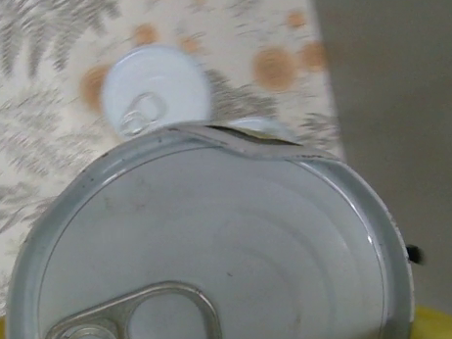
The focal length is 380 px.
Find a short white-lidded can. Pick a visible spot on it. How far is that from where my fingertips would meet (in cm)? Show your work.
Where the fingertips would meet: at (220, 321), depth ≈ 9.4 cm
Short white-lidded can: at (217, 271), depth ≈ 7.0 cm
Ahead = object depth − fingertip depth = 7.0 − 9.4 = -2.4 cm
Right of the fingertips ≈ -0.1 cm
Down from the fingertips ≈ -1.8 cm
Straight-line distance = √(ahead² + right² + down²) = √((-2.4)² + (-0.1)² + (-1.8)²) = 3.0 cm
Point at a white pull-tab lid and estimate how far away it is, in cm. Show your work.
Position in the image: (157, 87)
Edge pixels: (102, 100), (205, 76)
Apparent size = √((205 − 102)² + (100 − 76)²) = 106 px
True size ≈ 7.2 cm
Distance from the camera = focal length × true size / apparent size = 380 × 7.2 / 106 = 25.8 cm
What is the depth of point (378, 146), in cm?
29.6
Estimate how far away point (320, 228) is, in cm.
7.0
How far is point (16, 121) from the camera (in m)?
0.297
